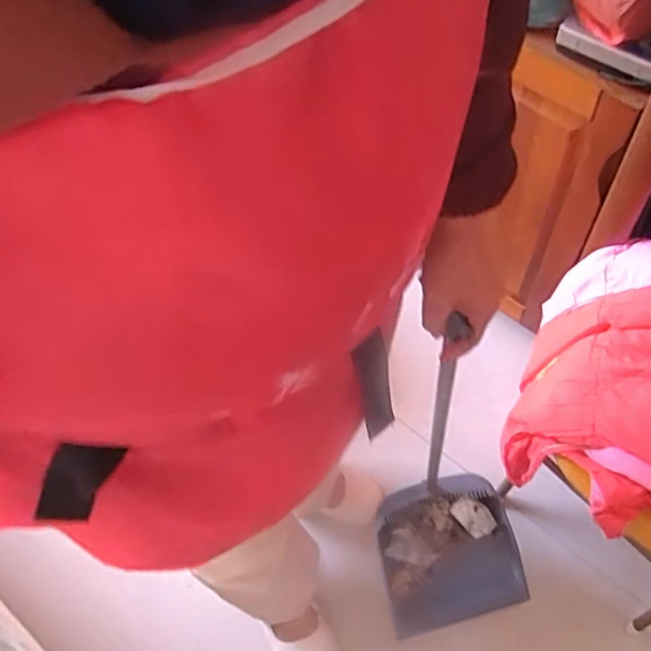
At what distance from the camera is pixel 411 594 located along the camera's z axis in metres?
1.023

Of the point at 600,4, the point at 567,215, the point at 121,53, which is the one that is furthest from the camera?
the point at 567,215

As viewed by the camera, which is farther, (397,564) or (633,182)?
(397,564)

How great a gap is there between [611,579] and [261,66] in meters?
1.194

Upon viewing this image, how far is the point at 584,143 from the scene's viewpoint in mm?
923

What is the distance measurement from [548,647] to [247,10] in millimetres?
1196

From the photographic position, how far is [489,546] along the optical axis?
1054 millimetres

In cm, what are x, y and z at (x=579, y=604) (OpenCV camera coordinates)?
(47.1, 52.0, 109.8)

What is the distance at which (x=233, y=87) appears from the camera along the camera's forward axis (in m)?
0.167

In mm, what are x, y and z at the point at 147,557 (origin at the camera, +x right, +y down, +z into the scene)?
(-161, 219, 624)

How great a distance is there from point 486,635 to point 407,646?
0.492 ft

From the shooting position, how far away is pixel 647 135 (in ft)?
2.721

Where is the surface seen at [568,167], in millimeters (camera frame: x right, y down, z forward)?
(386, -249, 972)

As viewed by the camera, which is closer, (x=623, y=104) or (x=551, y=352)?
(x=623, y=104)

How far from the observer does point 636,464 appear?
846 millimetres

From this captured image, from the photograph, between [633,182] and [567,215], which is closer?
[633,182]

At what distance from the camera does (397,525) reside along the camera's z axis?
1.041m

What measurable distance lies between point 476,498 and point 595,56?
714 millimetres

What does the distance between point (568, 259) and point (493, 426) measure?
0.374m

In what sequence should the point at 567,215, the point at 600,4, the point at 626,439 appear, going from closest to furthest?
the point at 600,4, the point at 626,439, the point at 567,215

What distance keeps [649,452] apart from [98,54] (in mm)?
896

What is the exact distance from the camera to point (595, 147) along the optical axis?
36.05 inches

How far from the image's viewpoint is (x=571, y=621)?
3.564ft
